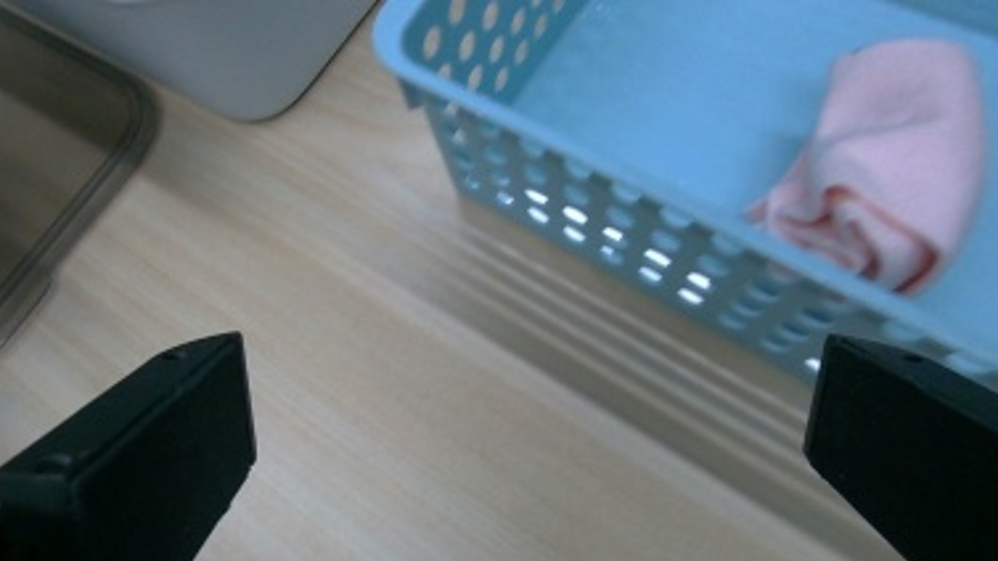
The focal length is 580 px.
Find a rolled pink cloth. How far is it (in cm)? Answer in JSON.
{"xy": [893, 165], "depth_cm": 16.1}
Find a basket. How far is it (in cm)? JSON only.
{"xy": [604, 199], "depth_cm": 16.7}
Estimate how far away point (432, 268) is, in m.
0.232
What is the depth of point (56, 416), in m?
0.232
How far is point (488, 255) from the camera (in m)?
0.231
